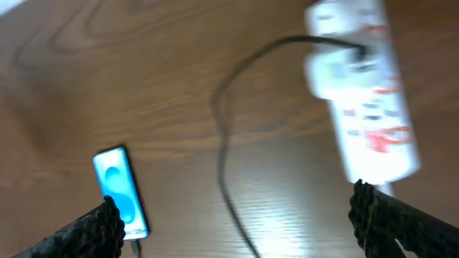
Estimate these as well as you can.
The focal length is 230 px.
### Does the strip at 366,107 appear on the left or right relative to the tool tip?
Right

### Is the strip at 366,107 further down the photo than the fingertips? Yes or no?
No

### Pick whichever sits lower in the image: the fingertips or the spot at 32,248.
The spot at 32,248

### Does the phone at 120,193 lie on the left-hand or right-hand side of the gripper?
Left

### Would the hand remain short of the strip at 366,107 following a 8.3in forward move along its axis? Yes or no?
No

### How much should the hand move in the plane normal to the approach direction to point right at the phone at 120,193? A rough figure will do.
Left 7in / down 8in

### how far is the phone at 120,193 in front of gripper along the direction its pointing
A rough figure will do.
9in

